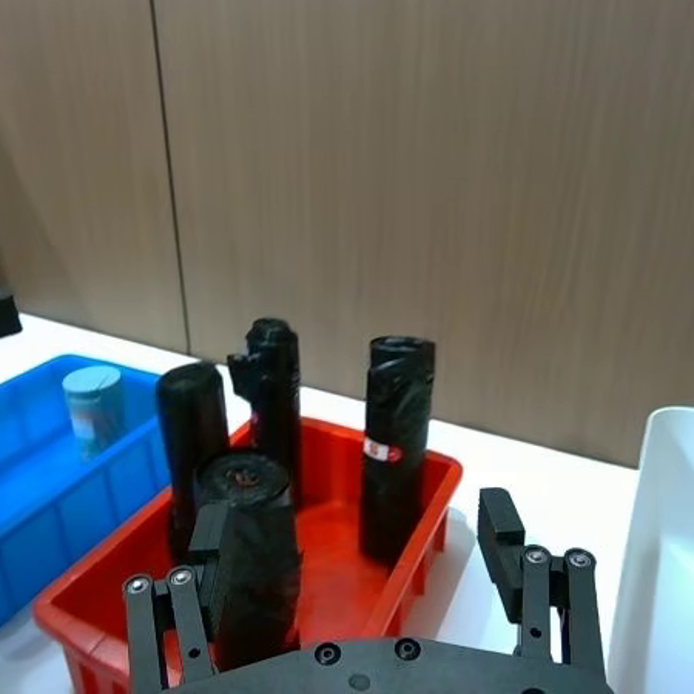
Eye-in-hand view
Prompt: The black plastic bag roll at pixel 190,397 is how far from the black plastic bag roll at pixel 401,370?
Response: 135 millimeters

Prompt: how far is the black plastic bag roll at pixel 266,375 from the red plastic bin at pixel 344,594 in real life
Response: 162 millimeters

